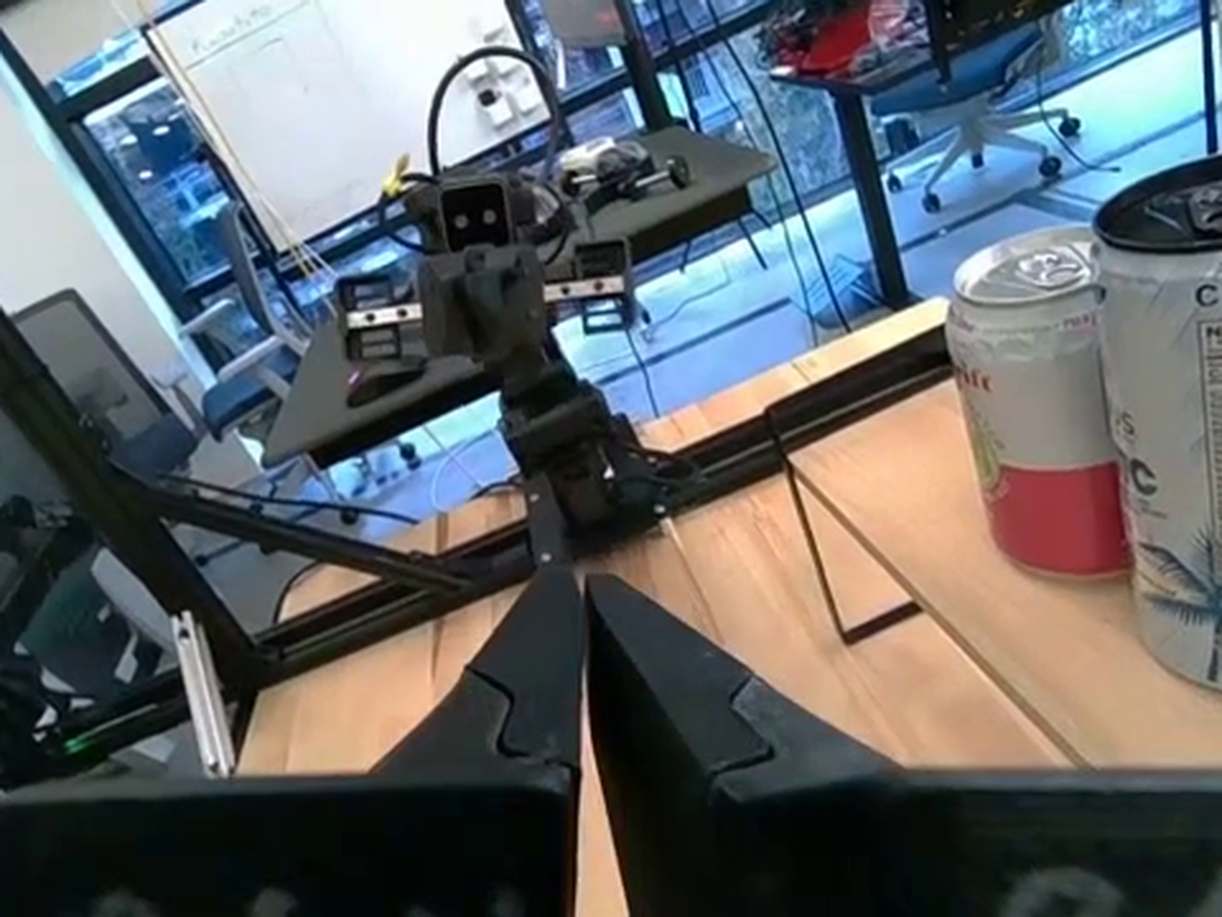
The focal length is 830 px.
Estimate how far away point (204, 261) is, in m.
3.622
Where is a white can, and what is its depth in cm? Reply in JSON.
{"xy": [1207, 230], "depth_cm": 19.7}
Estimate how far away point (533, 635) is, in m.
0.083
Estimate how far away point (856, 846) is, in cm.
3.9
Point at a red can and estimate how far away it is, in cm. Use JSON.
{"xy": [1022, 322], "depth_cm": 27.0}
